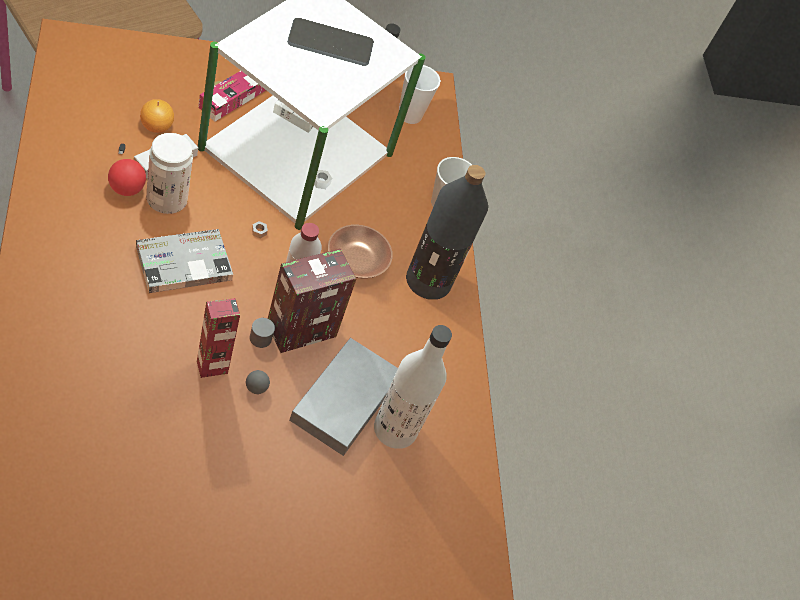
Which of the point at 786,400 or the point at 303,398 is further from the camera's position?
the point at 786,400

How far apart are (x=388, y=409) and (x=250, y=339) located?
285mm

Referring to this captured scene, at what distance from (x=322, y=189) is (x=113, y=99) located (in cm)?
43.9

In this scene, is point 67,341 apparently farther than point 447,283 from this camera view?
No

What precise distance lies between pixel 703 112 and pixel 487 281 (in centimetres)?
122.0

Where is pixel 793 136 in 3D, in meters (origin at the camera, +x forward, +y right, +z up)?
(4.014, 1.418, 0.589)

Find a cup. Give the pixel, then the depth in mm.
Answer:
(421, 93), 2201 mm

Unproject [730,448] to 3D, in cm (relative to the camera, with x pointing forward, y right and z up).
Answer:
(317.5, 94.2, -42.3)

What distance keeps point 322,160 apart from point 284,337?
44.5 centimetres

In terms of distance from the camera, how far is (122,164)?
1.973m

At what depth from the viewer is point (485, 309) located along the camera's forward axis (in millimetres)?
3252

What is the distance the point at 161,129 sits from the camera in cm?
209.1

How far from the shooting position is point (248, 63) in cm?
190.1

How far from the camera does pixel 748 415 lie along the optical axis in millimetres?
3257

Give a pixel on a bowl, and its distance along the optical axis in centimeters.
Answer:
(362,249), 206.9 centimeters

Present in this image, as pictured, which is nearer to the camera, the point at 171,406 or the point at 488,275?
the point at 171,406

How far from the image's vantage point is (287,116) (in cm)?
218.6

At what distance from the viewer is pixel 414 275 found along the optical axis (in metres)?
2.020

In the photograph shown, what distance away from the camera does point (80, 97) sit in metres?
2.122
